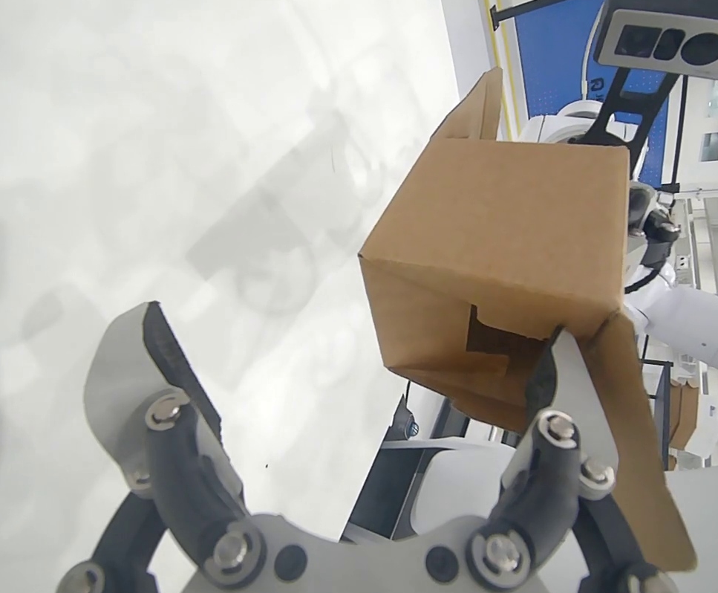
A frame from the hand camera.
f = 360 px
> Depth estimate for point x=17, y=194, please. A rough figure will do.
Depth: 15 centimeters.
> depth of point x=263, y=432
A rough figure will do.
I'd say 28 centimeters.
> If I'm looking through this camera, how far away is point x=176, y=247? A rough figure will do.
It's 22 centimeters away.
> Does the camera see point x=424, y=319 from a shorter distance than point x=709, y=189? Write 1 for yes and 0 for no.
1
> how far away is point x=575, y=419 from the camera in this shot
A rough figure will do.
Approximately 8 centimeters.
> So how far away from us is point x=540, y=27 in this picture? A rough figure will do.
Maybe 236 centimeters.
